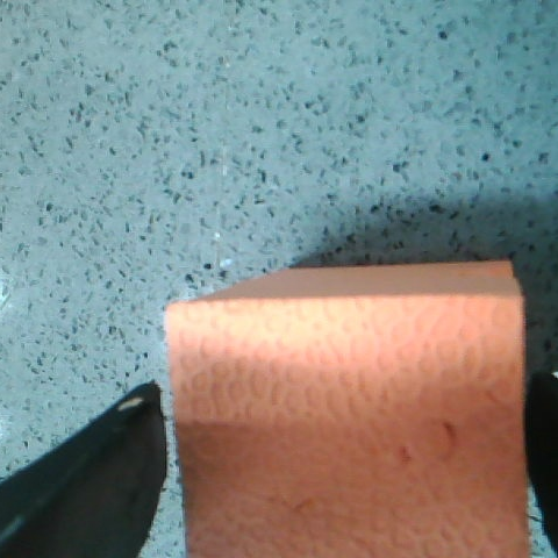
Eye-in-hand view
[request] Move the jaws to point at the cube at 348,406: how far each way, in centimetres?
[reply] 0.2 cm to the left; 1.8 cm up
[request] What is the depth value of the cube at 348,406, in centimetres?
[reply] approximately 9.0 cm
